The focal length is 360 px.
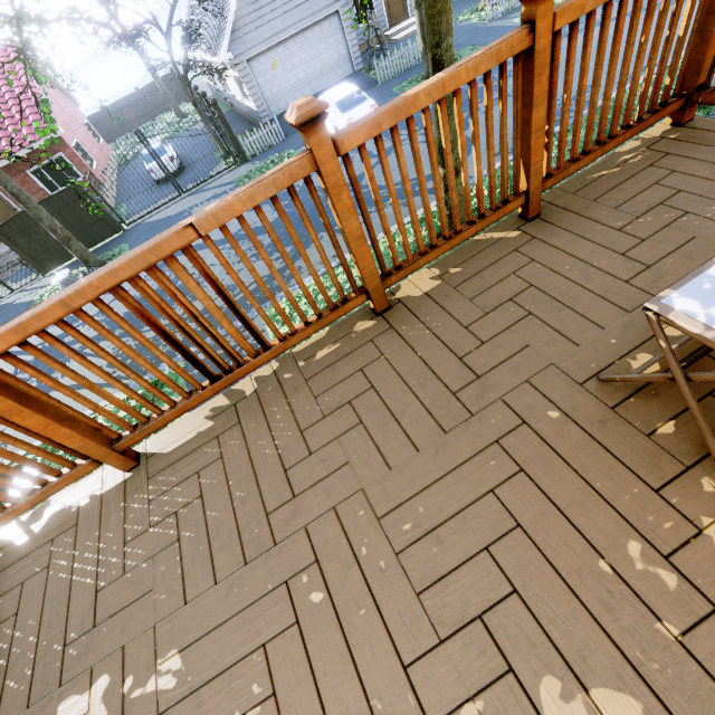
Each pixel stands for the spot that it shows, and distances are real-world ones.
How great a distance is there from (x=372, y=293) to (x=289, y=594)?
4.80 feet

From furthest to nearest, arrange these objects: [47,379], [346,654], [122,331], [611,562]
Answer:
[122,331], [47,379], [346,654], [611,562]

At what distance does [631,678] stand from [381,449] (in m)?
1.00

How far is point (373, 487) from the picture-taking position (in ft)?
4.94

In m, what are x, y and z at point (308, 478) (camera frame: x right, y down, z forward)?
(-0.22, 0.55, 1.63)

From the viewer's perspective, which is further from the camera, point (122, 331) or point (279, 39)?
point (279, 39)

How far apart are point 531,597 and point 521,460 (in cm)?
45

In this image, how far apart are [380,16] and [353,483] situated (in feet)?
95.9

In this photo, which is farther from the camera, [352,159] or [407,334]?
[352,159]

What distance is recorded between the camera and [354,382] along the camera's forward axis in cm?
188

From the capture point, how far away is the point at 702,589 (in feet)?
3.35

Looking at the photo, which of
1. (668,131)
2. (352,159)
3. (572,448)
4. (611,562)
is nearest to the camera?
(611,562)

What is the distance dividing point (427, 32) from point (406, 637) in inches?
308

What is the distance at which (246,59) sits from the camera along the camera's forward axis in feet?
53.9

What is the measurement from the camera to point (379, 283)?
1.99 m

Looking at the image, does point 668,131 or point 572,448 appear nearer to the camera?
point 572,448

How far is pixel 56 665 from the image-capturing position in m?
1.48

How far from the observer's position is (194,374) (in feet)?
28.6

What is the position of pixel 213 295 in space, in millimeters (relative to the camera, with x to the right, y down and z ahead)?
(-4345, -1877, 10820)

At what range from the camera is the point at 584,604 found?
1.08 meters

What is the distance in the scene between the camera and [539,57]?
1.60 m

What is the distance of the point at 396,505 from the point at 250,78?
69.7 ft

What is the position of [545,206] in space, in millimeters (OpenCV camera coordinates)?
(1180, -949, 2240)
